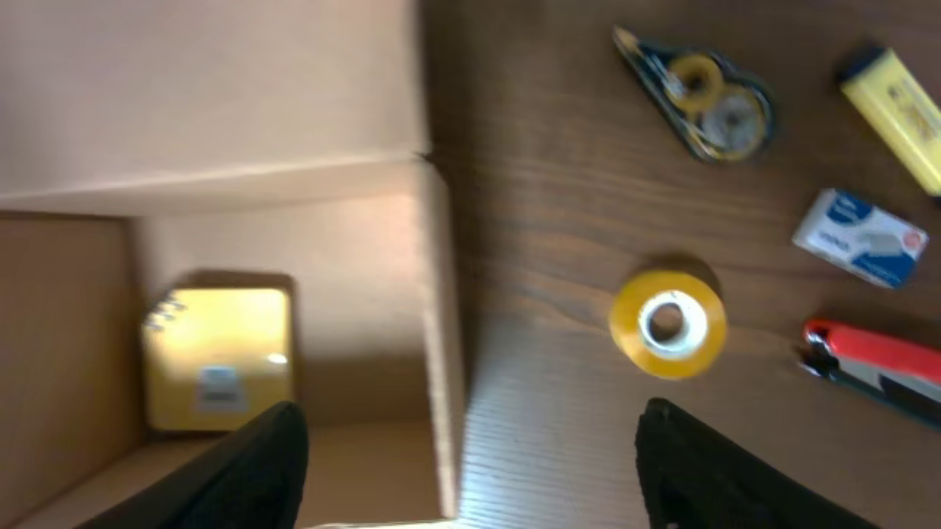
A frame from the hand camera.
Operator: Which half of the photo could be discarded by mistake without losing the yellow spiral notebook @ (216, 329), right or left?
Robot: Right.
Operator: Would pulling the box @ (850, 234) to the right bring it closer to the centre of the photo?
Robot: No.
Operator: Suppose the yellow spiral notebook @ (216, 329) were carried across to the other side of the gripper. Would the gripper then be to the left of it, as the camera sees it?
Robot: Yes.
